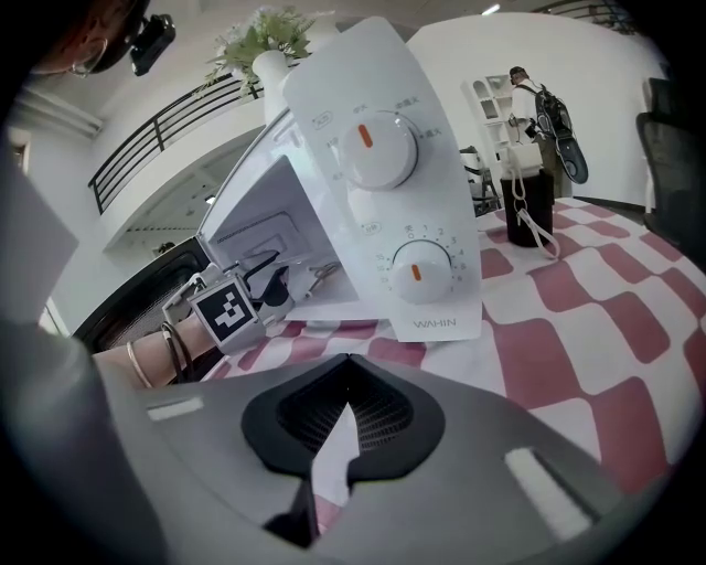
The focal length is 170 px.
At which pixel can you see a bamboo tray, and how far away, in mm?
Bamboo tray not found
What distance is the surface at column 393, row 159 from the camera at?
66 mm
Find a control panel. Give the pixel, then the depth in mm.
column 386, row 177, 71 mm
